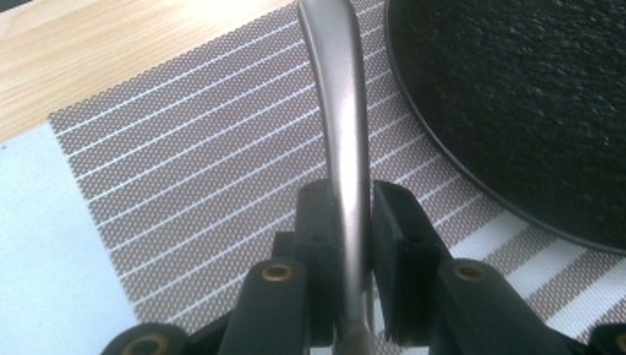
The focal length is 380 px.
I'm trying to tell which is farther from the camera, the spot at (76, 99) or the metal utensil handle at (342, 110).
spot at (76, 99)

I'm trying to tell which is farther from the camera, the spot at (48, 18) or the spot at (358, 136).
spot at (48, 18)

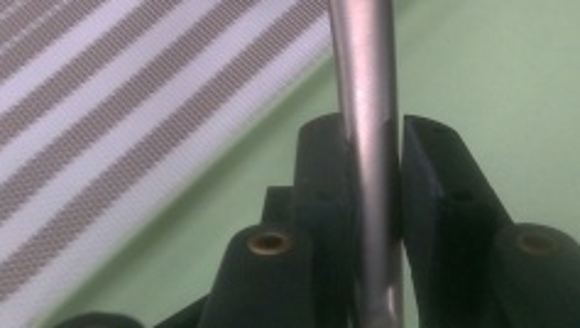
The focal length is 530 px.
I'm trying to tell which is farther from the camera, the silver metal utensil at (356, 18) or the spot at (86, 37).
spot at (86, 37)

